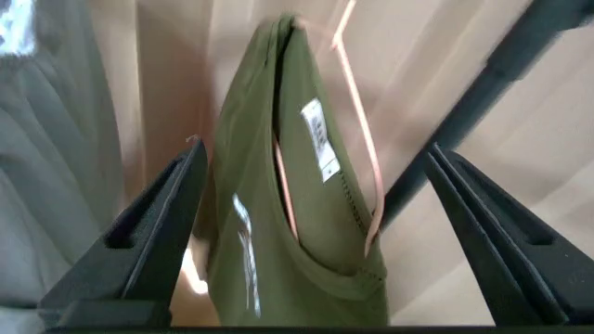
Prompt: Is the point at <371, 137> nearer to the point the photo was taken from than the point at <235, 40>? Answer in JSON.
Response: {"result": false}

Prompt: Tell me how far into the scene the point at <352, 83> sits, measured from the camera. I need it in inches. Round it. Answer in JSON.
Response: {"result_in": 17}

Prompt: Need depth of the point at <154, 56> from the camera. I need it in inches. Round it. Answer in JSON.
Response: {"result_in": 18}

Prompt: Tell me how far into the scene the point at <353, 133> sits, measured from the camera. I need it in inches. Round it. Answer in JSON.
Response: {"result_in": 20}

Prompt: Which lies at a shorter distance from the camera: the point at <381, 152> or the point at <471, 43>? Answer in JSON.
Response: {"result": "point at <471, 43>"}

